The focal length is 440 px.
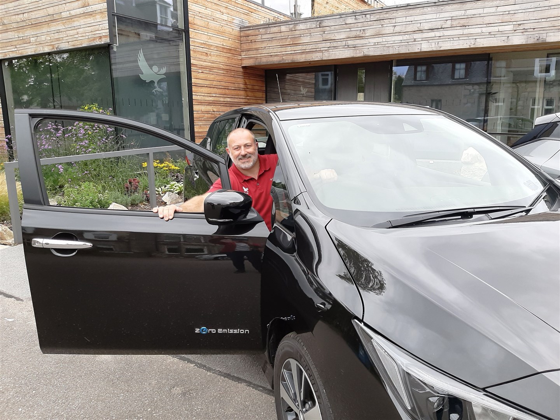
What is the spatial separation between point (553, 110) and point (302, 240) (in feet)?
34.8

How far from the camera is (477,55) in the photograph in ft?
34.8

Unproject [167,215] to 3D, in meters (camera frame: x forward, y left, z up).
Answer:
(2.33, 0.60, -0.03)

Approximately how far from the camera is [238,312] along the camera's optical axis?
2.24 metres

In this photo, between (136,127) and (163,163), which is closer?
(136,127)

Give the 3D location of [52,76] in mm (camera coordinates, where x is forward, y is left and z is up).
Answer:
(10742, 5601, 3295)

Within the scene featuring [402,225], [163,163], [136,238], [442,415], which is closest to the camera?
[442,415]

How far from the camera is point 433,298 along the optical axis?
140cm

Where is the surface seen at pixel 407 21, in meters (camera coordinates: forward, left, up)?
(9.95, -2.90, 4.28)

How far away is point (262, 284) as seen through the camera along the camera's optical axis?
2158mm

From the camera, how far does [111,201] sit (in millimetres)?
6656

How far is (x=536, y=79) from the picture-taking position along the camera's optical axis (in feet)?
33.6

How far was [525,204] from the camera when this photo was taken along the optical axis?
2127 mm

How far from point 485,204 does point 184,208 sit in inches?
64.4

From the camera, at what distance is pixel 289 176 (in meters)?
2.16

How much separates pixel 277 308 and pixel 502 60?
1078 cm

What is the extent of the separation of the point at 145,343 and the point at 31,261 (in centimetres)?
73

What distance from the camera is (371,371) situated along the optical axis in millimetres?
1383

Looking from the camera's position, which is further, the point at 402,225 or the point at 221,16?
the point at 221,16

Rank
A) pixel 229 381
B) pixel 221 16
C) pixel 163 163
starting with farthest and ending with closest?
pixel 221 16 → pixel 163 163 → pixel 229 381

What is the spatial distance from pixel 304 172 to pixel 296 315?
71 centimetres

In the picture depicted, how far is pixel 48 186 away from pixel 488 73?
989 cm

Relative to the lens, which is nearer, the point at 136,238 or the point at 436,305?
the point at 436,305
